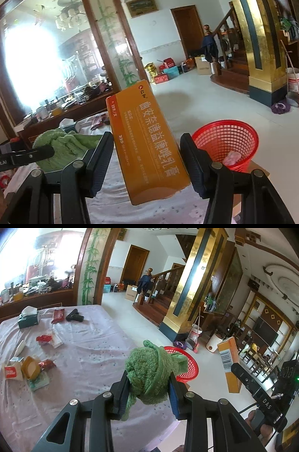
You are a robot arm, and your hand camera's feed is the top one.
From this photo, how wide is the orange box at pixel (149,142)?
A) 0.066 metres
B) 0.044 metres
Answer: B
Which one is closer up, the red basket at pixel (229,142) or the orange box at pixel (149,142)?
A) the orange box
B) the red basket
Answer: A
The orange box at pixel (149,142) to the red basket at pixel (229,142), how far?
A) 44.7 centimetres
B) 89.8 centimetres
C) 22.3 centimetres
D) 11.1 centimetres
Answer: A
